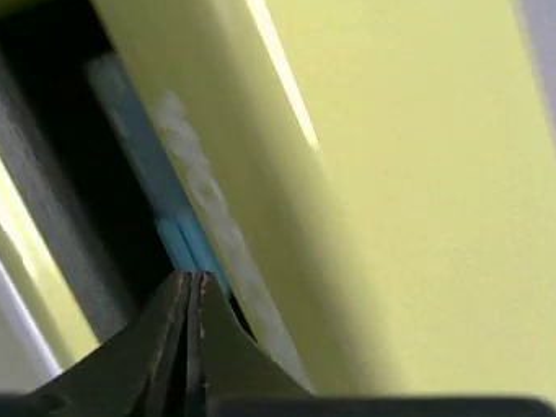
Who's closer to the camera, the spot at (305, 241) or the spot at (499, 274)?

spot at (305, 241)

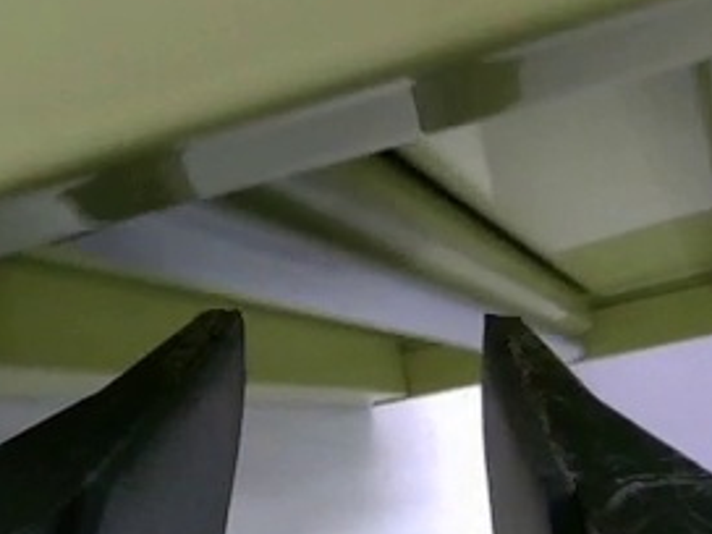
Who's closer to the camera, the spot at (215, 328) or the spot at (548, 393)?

spot at (548, 393)

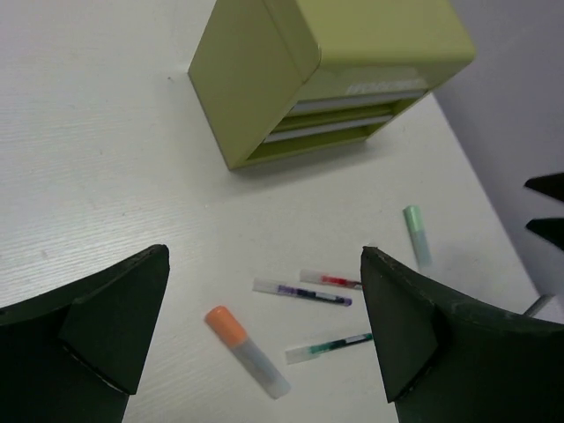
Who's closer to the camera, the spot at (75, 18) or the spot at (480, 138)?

spot at (75, 18)

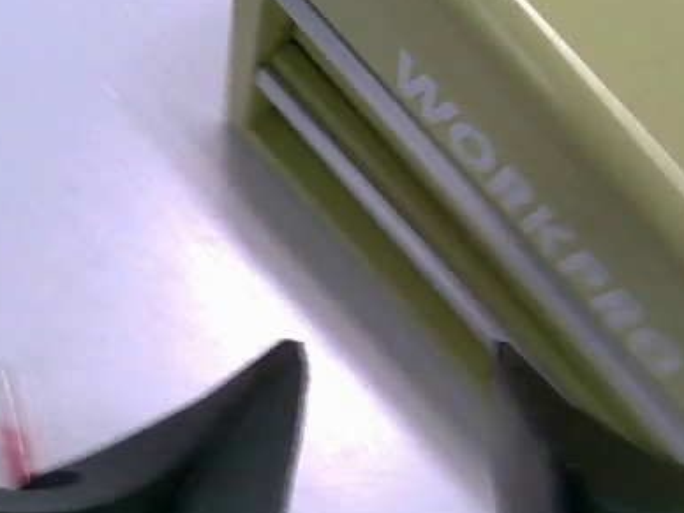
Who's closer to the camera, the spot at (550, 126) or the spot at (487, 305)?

spot at (550, 126)

